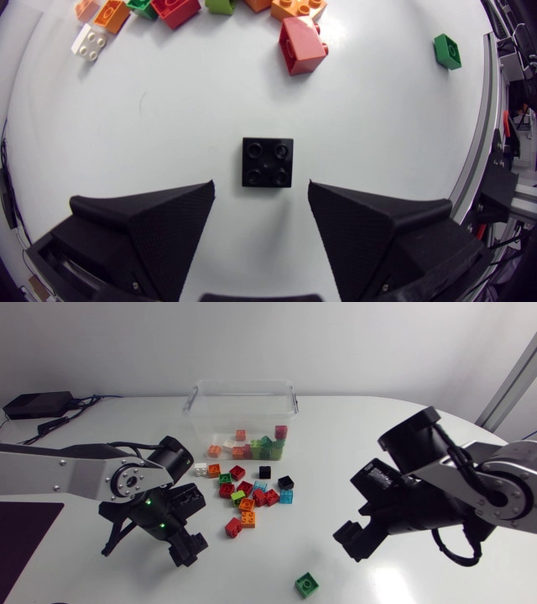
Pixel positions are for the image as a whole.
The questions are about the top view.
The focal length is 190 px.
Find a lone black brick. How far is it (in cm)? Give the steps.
Position in the image: (268, 162)
Endpoints: (242, 162), (292, 163)
Span in the image = sqrt((292 - 242)^2 + (163 - 162)^2) = 50 px
True span ≈ 3.1 cm
Depth = focal length * true span / span in the image = 190 * 3.1 / 50 = 11.8 cm
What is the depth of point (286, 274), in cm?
13.7
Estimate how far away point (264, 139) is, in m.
0.116
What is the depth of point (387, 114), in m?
0.134
